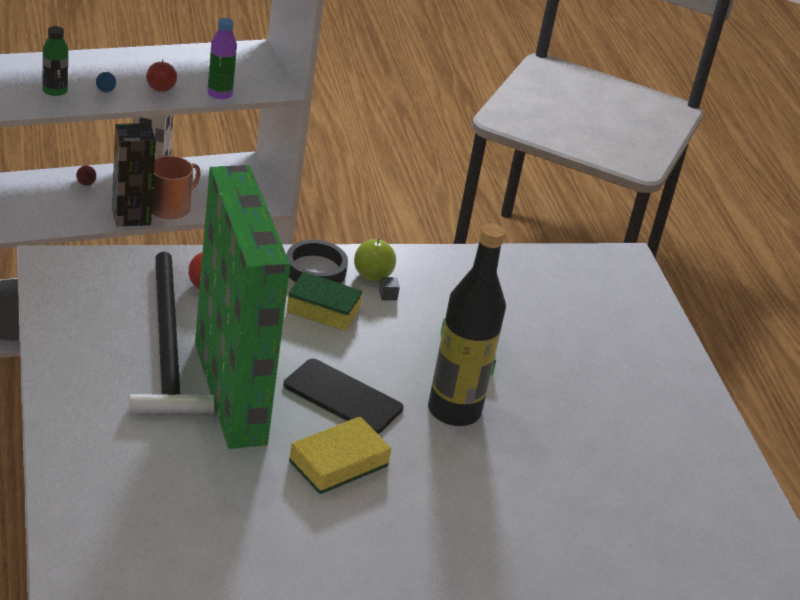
- the sponge at (339,455) measured length: 12 cm
- the bottle breadth: 7 cm
- camera-to-box at (240,305) distance: 195 cm
